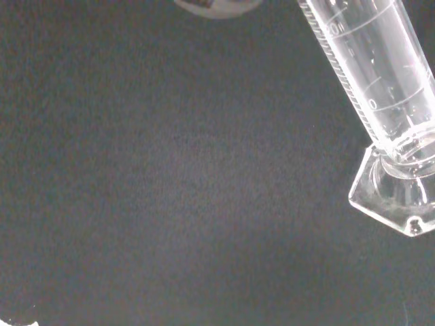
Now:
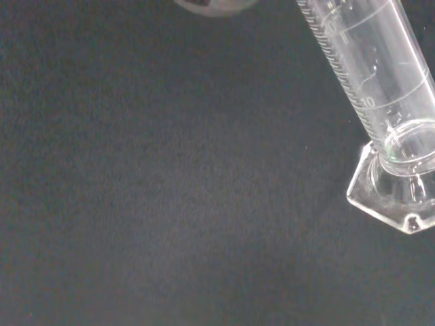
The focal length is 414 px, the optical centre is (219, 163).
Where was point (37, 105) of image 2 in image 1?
[22, 91]
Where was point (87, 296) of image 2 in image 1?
[90, 286]
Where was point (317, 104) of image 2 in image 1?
[323, 79]
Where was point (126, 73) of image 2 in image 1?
[113, 53]
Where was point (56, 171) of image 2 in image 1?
[48, 160]
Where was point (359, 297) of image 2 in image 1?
[376, 282]
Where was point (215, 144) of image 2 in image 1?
[214, 126]
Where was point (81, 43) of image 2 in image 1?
[63, 22]
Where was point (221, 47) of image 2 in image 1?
[214, 21]
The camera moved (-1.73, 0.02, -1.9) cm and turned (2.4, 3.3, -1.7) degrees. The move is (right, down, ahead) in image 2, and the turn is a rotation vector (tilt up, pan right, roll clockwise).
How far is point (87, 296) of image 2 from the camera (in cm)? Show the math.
In image 1: (90, 286)
Lens distortion: small
Corrected for the turn = (90, 286) rotated by (-2.4, -3.3, 1.7) degrees = (57, 303)
Shift in x = 57 − 87 = -30 px
Pixels from centre = 57 − 219 = -162 px
Depth = (focal length × move right − pixels from centre × move ahead) ÷ shift = (414 × (-1.73) − (-162) × (-1.9)) ÷ (-30) = (-716.22 − 307.8) ÷ (-30) = -1024.02 ÷ (-30) = 34.1 cm
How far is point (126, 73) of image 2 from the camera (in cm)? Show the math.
In image 1: (113, 53)
Lens distortion: small
Corrected for the turn = (113, 53) rotated by (-2.4, -3.3, 1.7) degrees = (92, 66)
Shift in x = 92 − 126 = -34 px
Pixels from centre = 92 − 219 = -127 px
Depth = (focal length × move right − pixels from centre × move ahead) ÷ shift = (414 × (-1.73) − (-127) × (-1.9)) ÷ (-34) = (-716.22 − 241.3) ÷ (-34) = -957.52 ÷ (-34) = 28.2 cm
